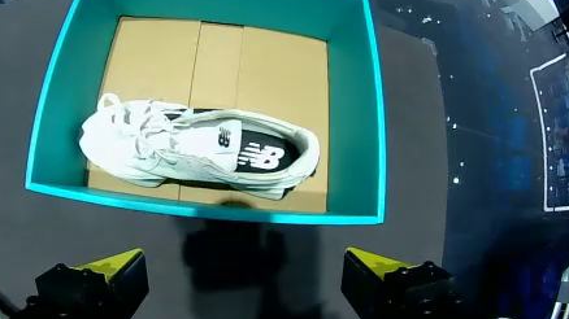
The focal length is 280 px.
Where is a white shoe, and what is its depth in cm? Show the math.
Pixel: (194, 151)
Endpoints: (194, 183), (203, 111)
Size in the image = √((203 − 194)² + (183 − 111)²) = 73 px
True size ≈ 7.6 cm
Distance = focal length × true size / size in the image = 280 × 7.6 / 73 = 29.2 cm
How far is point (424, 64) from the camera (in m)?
0.46
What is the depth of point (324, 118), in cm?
40.6
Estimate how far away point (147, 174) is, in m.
0.30
